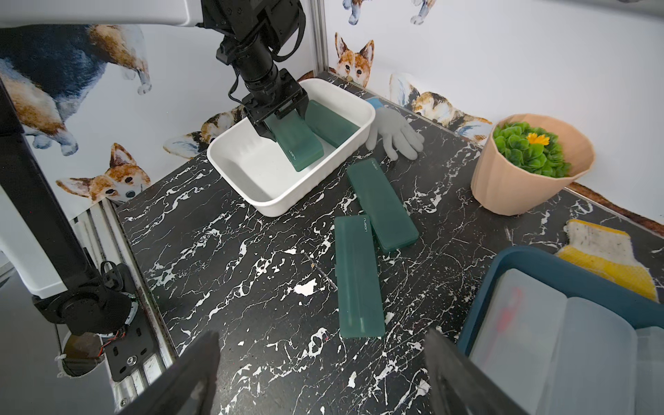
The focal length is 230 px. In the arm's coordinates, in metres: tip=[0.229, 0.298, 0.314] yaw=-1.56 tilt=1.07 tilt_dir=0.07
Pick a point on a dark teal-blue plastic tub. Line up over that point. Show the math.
Dark teal-blue plastic tub: pixel (575, 281)
Spot straight below the gripper: (347, 372)
Gap right in the image ≈ 0.316 m
Gap up in the image ≈ 0.095 m
Image right, in the arm's axes = (cos(yaw), sin(yaw)) = (cos(-1.56), sin(-1.56)) = (0.011, -1.000)
Image up, in the arm's axes = (-sin(yaw), cos(yaw)) = (1.000, 0.011)
Move = gap right × image right + gap up × image up = 0.316 × (0.011, -1.000) + 0.095 × (1.000, 0.011) = (0.098, -0.315) m
Goal = tip + move = (0.229, 0.298) + (0.098, -0.315) = (0.327, -0.017) m
Length of the move = √(0.098² + (-0.315)²) = 0.330 m
Lined up before moving (within 0.02 m)? 0.330 ≥ 0.02, so no
